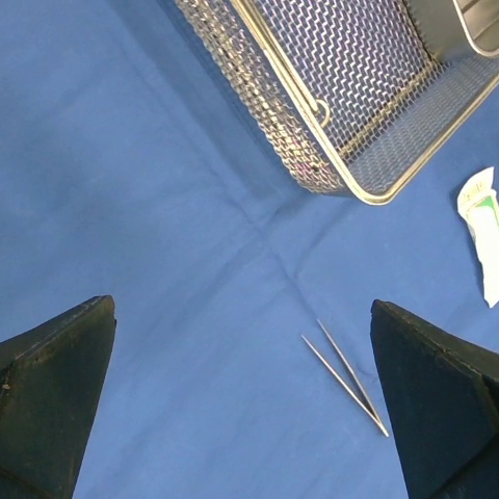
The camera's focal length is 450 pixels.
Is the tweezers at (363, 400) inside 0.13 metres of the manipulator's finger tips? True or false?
False
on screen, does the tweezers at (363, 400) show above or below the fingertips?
Below
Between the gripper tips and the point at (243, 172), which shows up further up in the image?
The point at (243, 172)
